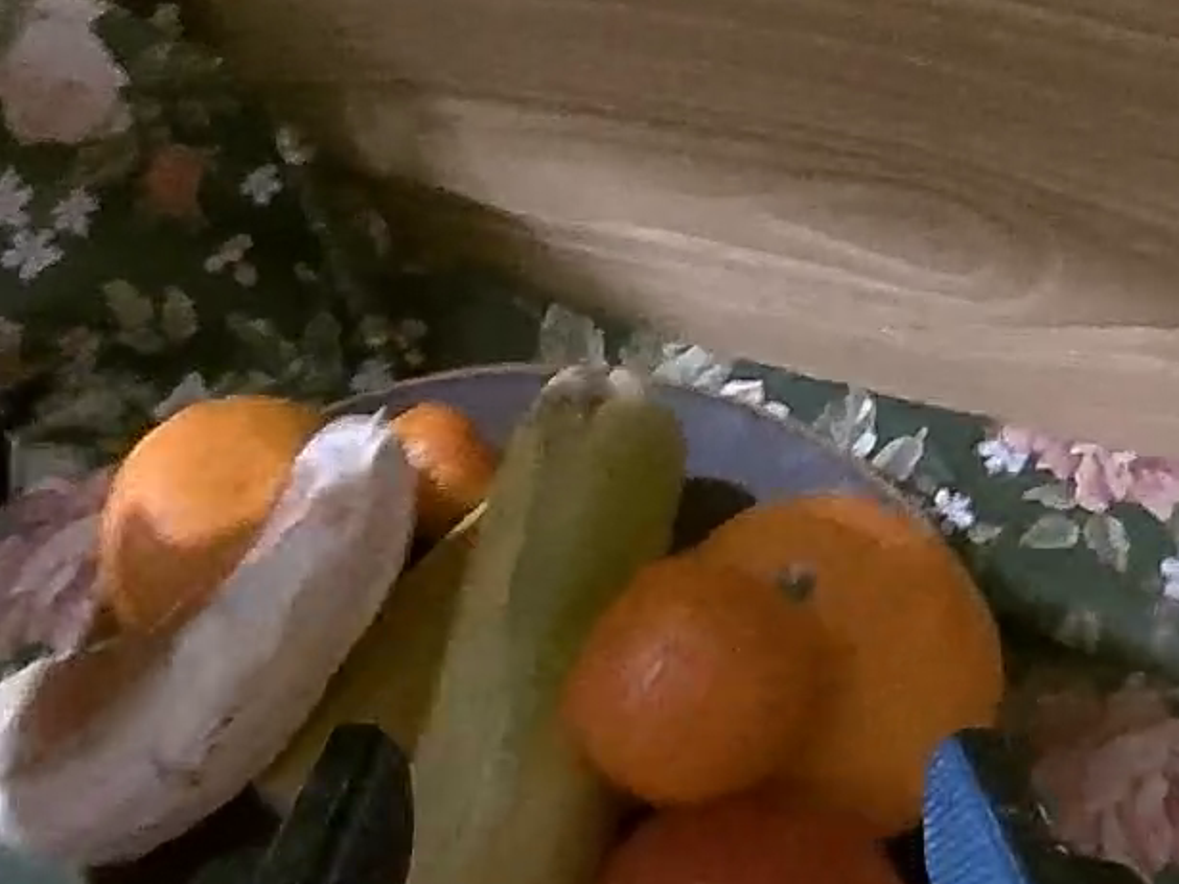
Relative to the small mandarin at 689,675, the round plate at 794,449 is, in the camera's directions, 2.8 centimeters right, 3.4 centimeters up and 12.0 centimeters forward.
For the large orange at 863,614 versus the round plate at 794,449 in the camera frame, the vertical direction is down.
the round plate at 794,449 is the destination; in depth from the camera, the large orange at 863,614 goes farther
